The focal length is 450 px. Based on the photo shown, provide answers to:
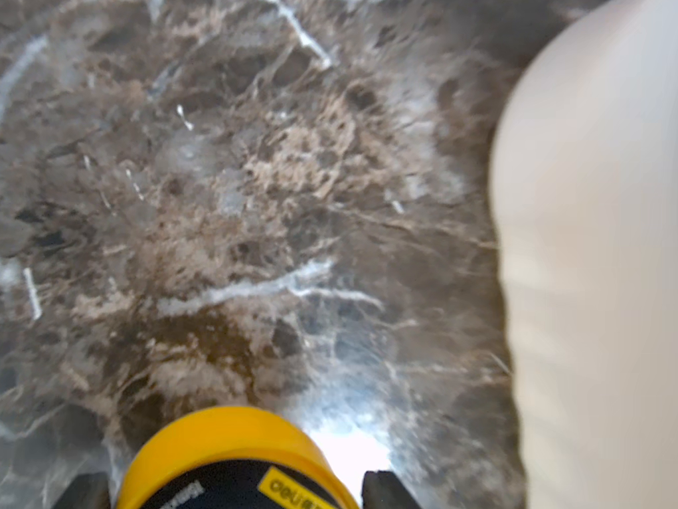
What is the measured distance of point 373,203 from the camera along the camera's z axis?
125 mm

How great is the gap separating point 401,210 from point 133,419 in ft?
0.292

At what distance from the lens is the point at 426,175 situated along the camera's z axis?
0.424 ft

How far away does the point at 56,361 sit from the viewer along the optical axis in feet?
0.337

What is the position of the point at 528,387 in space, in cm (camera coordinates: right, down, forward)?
(4.8, 3.3, 13.6)

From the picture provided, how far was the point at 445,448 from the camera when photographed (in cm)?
13.9

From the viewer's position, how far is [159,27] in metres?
0.103

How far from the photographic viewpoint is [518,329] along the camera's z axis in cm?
13.7

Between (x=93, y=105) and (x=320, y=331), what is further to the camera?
(x=320, y=331)

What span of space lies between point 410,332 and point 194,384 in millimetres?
61

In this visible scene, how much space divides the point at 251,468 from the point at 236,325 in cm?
4.0

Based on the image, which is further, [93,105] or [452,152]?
[452,152]

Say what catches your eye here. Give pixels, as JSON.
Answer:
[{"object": "box wall", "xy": [619, 258]}]

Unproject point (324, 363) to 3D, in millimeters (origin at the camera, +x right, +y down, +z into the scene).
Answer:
(-5, 28, 125)

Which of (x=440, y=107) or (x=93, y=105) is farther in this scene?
(x=440, y=107)

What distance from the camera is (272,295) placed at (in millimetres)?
119

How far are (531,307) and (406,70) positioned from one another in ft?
0.214

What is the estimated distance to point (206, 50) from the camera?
0.108m
